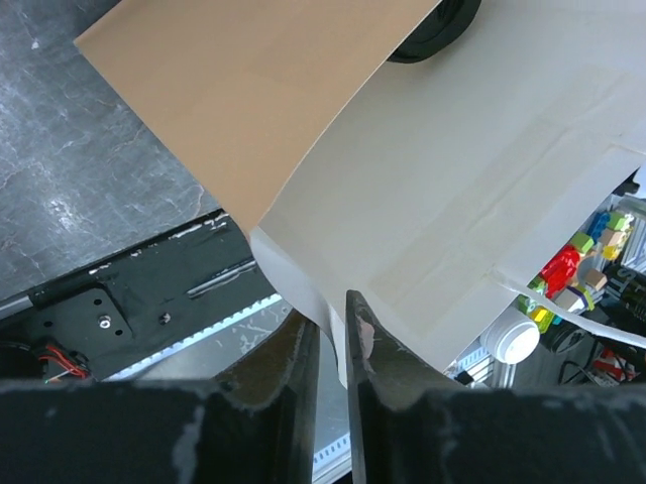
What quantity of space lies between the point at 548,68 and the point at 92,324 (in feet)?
1.289

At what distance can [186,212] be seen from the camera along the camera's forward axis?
0.384m

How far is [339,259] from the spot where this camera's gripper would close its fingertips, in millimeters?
63

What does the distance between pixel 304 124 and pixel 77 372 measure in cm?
37.5

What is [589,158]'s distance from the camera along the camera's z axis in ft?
0.601

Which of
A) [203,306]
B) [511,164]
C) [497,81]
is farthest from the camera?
[203,306]

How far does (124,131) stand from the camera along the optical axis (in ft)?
1.076

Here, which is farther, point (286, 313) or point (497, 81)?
point (286, 313)

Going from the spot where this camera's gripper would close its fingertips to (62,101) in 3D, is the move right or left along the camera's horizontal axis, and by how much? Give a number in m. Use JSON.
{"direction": "left", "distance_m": 0.180}

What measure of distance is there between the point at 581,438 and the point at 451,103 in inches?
9.24

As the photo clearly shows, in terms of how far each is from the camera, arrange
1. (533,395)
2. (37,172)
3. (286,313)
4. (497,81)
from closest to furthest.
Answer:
(533,395) → (497,81) → (37,172) → (286,313)

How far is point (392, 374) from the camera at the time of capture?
0.252 ft

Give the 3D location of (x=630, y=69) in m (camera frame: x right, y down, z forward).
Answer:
(0.141, -0.079, 0.194)

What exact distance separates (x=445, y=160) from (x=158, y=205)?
247 millimetres

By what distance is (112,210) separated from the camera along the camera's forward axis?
1.155 feet

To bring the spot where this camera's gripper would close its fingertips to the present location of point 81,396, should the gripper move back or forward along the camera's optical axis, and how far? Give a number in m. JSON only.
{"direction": "back", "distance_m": 0.115}

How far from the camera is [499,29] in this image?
0.245m

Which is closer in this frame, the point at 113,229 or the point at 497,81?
the point at 497,81

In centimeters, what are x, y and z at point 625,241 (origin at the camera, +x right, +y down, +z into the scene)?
(59.1, -0.1, 82.7)

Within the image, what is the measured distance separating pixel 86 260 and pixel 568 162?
35.3 cm

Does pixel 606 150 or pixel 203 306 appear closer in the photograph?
pixel 606 150

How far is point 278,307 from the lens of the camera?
1.605 feet

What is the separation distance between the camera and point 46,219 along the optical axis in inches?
13.06

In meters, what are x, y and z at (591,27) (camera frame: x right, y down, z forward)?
(0.135, -0.108, 0.214)

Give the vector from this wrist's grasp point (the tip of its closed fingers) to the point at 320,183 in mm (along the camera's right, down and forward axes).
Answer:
(-4, -52, 93)

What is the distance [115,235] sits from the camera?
1.191ft

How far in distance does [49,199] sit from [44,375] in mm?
156
